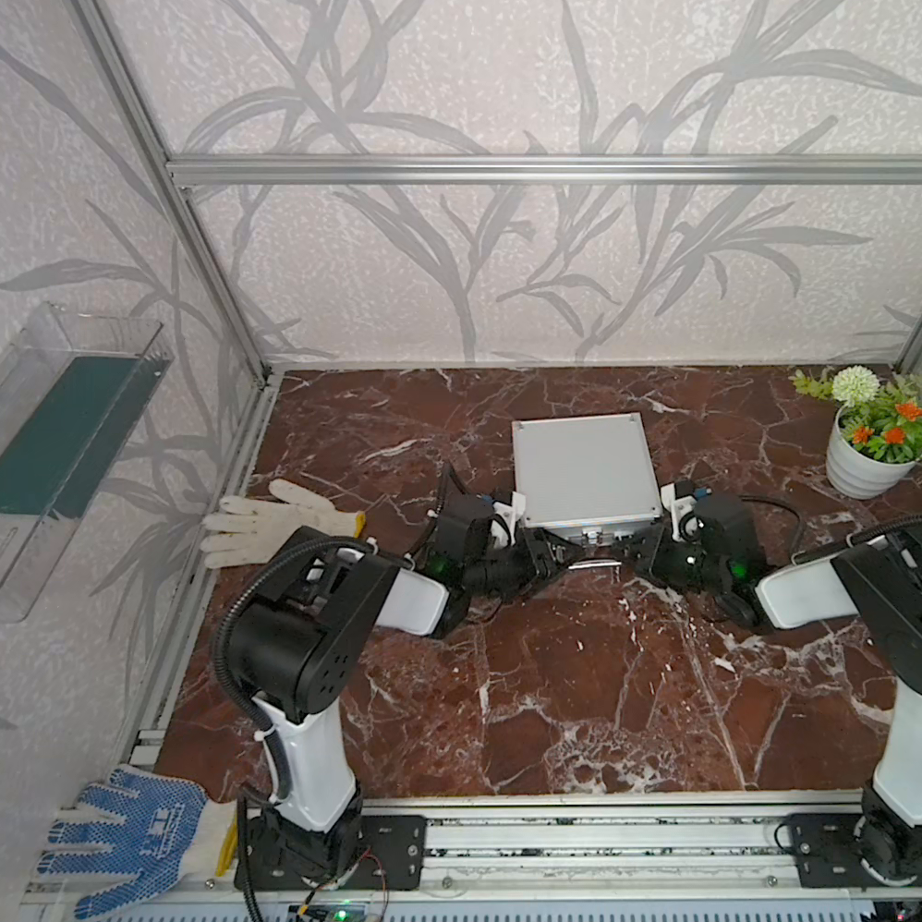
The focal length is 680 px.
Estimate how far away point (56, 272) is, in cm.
78.8
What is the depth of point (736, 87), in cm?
90.1
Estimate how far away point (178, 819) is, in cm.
77.3
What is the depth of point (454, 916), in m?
0.716
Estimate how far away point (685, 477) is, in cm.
108.3
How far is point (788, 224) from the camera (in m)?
1.058
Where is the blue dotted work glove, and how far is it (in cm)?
(146, 831), 76.5 cm
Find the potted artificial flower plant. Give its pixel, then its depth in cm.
(882, 430), 94.2 cm
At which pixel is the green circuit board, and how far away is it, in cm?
(353, 918), 71.2 cm
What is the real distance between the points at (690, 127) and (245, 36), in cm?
58.6
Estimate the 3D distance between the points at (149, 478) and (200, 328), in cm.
26.8
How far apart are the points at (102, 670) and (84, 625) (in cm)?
7.3
